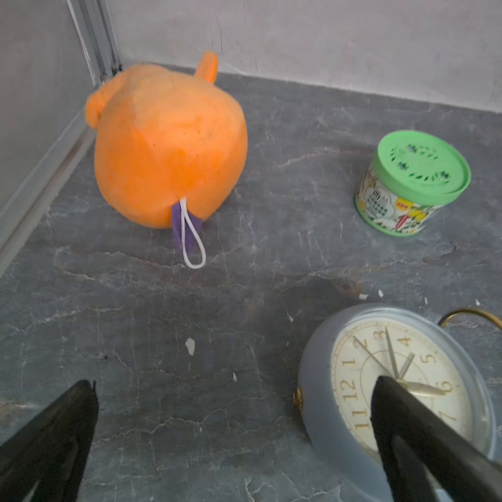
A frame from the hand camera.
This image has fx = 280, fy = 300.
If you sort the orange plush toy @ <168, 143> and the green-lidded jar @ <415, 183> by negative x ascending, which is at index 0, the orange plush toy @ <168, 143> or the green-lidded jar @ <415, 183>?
the green-lidded jar
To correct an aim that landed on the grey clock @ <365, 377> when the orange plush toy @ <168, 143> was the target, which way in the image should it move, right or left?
left
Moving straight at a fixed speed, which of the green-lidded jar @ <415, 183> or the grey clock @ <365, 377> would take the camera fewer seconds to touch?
the grey clock
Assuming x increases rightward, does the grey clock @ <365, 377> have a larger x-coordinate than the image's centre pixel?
yes
